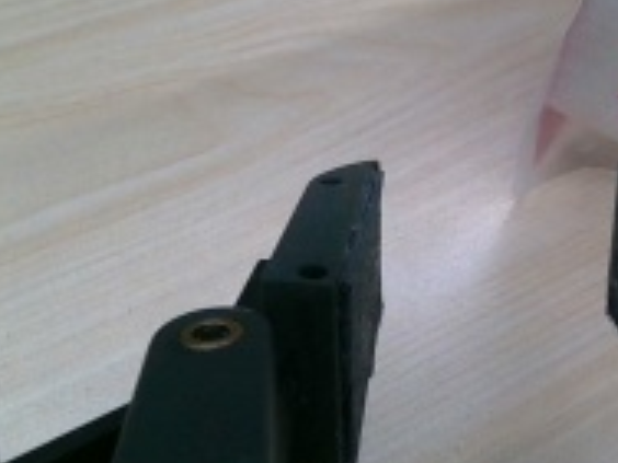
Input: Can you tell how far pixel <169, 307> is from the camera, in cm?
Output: 16.6 centimeters
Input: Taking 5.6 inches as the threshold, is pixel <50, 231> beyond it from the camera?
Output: Yes
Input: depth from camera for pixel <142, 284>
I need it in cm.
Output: 17.0 centimeters
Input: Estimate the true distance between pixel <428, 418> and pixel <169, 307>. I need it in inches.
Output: 2.4 inches
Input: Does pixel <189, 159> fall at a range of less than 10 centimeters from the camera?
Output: No
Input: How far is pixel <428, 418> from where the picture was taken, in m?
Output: 0.146 meters
